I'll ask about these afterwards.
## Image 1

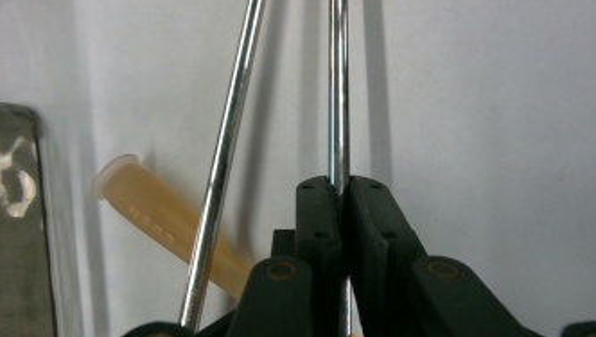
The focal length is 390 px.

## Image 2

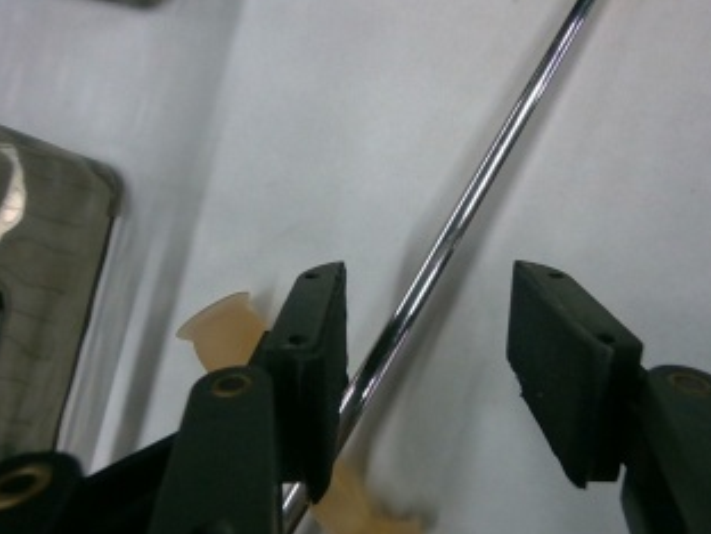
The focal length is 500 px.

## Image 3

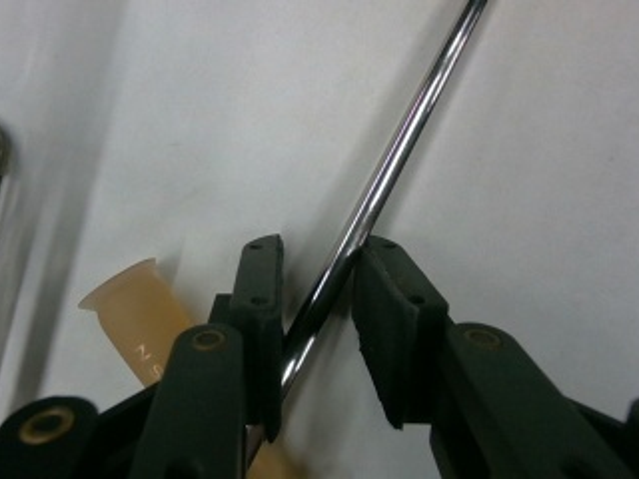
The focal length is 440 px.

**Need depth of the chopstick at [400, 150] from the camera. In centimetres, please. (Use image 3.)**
11.0 cm.

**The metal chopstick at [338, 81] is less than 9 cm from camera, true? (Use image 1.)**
No.

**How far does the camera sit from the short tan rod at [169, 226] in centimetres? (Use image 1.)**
14.3 cm.

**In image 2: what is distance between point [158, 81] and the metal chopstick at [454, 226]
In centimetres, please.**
9.9 cm.

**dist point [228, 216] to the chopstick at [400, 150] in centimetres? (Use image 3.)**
4.7 cm.

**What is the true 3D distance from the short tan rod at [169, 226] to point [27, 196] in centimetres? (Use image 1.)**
6.3 cm.

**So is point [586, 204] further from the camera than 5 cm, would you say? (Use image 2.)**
Yes.

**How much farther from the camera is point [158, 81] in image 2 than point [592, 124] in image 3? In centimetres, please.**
4.3 cm.

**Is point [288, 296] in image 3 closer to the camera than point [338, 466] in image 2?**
Yes.

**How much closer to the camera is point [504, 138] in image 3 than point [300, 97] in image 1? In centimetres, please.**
2.6 cm.

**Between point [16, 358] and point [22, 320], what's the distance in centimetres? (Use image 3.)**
1.1 cm.

